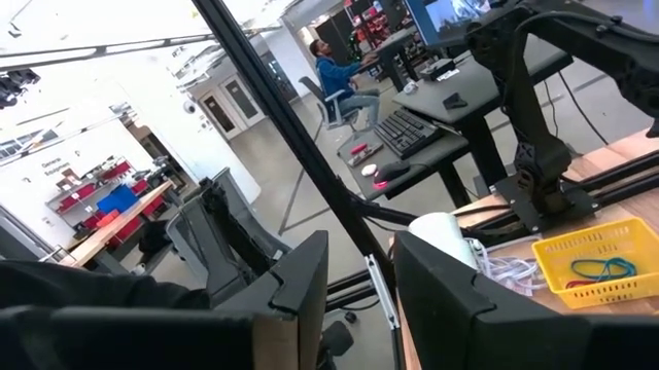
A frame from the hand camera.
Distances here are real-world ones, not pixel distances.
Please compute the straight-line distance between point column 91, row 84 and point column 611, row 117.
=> ~544.2 cm
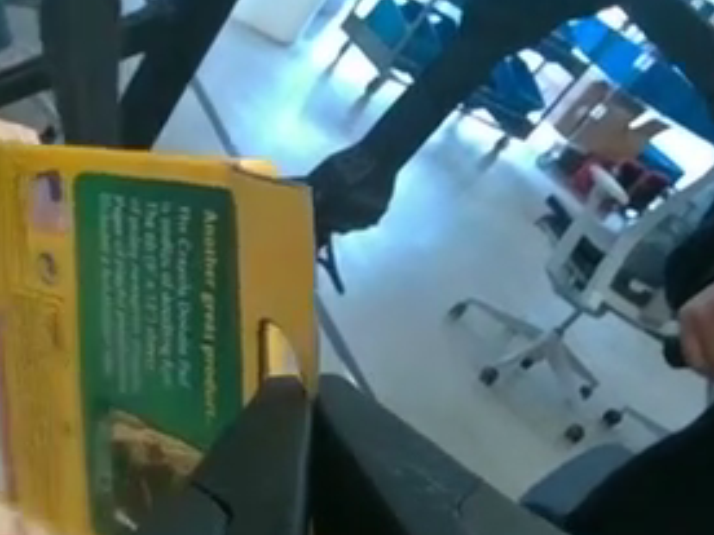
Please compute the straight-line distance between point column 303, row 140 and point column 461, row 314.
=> ~105.5 cm
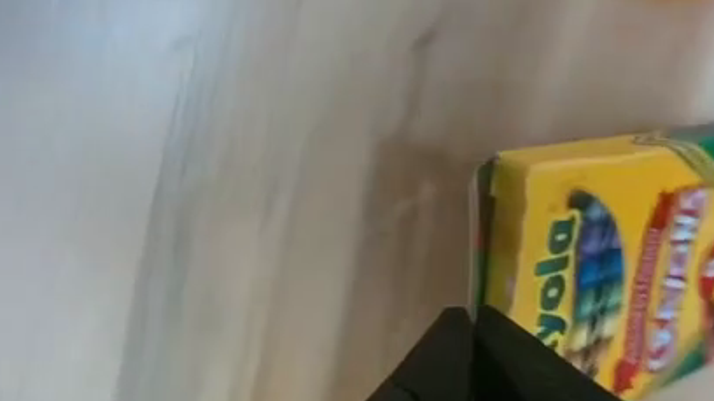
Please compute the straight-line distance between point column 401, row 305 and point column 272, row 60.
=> ~7.1 cm
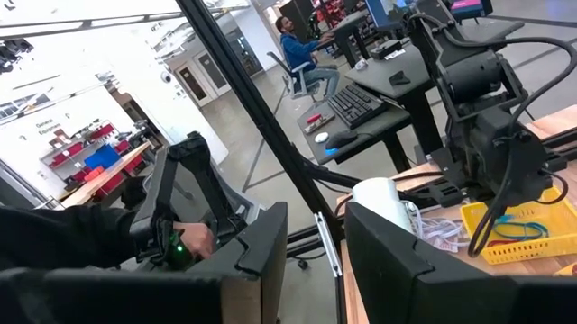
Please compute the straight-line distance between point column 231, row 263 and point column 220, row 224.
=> ~77.6 cm
